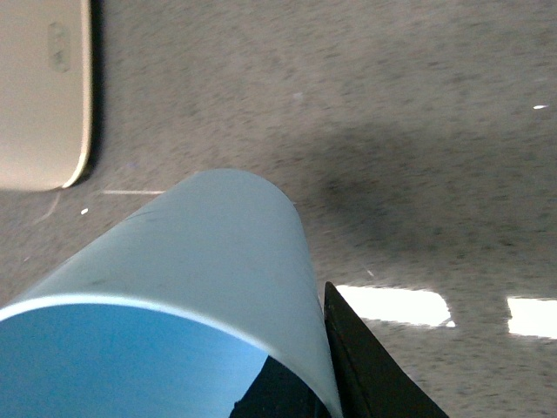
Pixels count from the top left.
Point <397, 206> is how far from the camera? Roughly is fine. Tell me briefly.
Estimated at 20 cm.
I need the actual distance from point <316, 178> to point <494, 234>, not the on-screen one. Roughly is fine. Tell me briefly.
Looks like 11 cm.
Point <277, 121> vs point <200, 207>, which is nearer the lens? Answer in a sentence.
Point <200, 207> is closer.
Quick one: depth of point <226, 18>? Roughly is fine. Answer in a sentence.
The camera is 26 cm from point <226, 18>.
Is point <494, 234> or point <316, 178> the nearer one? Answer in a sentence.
Point <494, 234> is in front.
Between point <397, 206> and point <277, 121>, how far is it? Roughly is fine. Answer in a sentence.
It comes to 10 cm.
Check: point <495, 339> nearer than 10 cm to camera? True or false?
False
